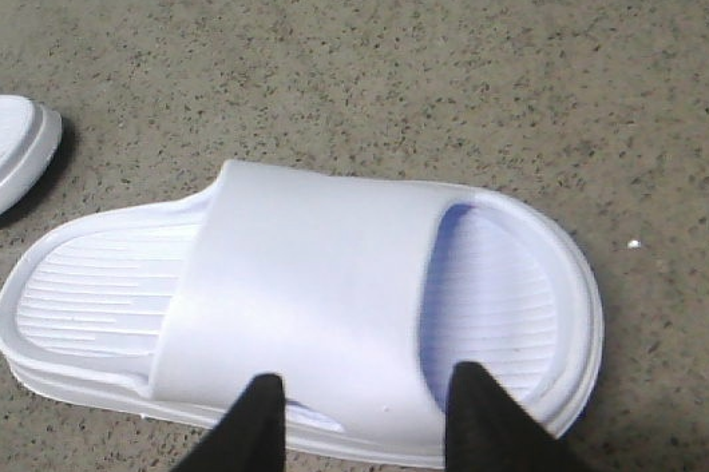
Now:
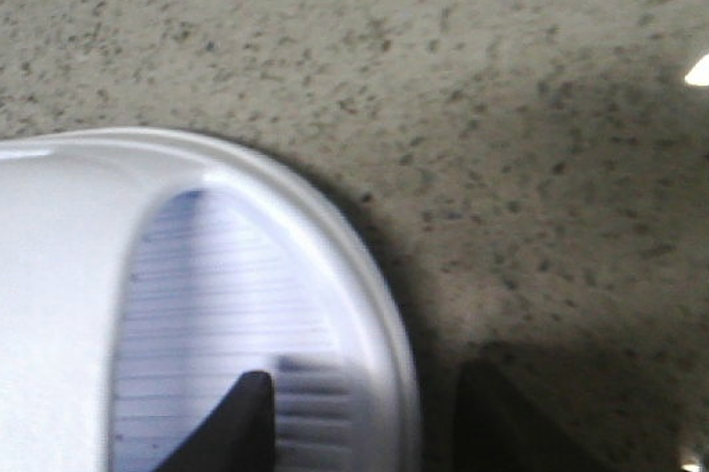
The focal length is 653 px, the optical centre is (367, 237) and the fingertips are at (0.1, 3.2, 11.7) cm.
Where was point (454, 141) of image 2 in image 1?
[634, 204]
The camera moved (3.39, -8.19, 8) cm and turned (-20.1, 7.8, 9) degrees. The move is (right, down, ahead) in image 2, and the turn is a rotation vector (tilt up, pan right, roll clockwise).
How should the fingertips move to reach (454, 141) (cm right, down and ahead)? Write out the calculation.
In image 1: (634, 204)
Lens distortion: small
With the camera's turn undone = (634, 204) rotated by (20.1, -7.8, -9) degrees = (527, -70)
Shift in y = -70 - 141 = -211 px
Pixels from centre = -70 - 237 = -307 px
Depth = (focal length * move down - pixels from centre * move ahead) / shift = (653 * (-8.19) - (-307) * 8) / (-211) = (-5348.07 - (-2456)) / (-211) = -2892.07 / (-211) = 13.7 cm
Right of the camera = (x - centre x) * depth / focal length = (454 - 367) * 13.7 / 653 = 1.8 cm
Down from the camera = (y - centre y) * depth / focal length = (141 - 237) * 13.7 / 653 = -2.0 cm
From the fingertips = (right, down, depth) - fingertips = (1.8, -2.0, 13.7) - (0.1, 3.2, 11.7) = (1.7, -5.2, 2.0) cm
Between the fingers? no
